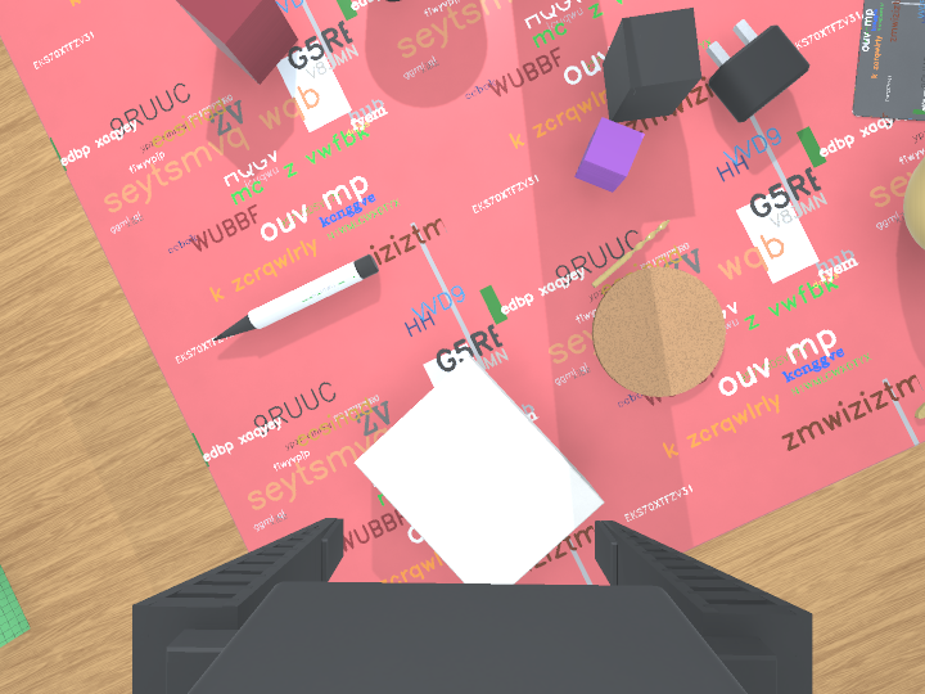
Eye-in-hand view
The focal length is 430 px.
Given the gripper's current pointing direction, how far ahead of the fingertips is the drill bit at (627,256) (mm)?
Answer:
Approximately 148 millimeters.
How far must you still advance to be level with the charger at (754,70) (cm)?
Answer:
Approximately 12.6 centimeters.
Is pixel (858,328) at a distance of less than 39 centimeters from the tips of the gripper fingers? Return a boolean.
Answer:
True
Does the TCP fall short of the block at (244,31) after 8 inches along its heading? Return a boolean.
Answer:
False
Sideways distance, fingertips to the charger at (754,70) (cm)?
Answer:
Right by 17.9 centimeters.
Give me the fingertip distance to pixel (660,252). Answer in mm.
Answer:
Approximately 239 millimeters.
